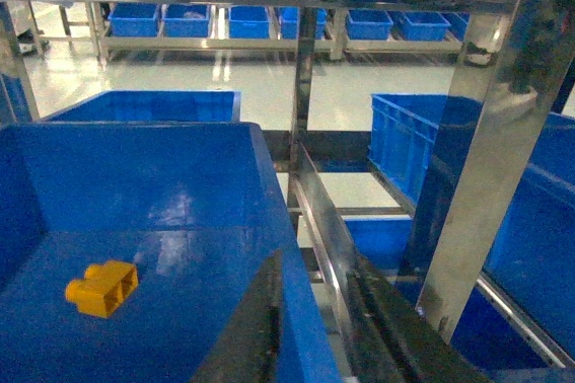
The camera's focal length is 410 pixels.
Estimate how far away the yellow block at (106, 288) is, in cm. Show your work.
Actual span ≈ 5.9 cm
Endpoints: (87, 268), (121, 303)
Span in pixels = √((121 - 87)² + (303 - 268)²) = 49 px
Distance = focal length · actual span / span in pixels = 410 · 5.9 / 49 = 49.4 cm
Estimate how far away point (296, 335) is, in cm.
21.5
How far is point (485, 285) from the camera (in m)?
0.585
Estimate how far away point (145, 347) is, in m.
0.427
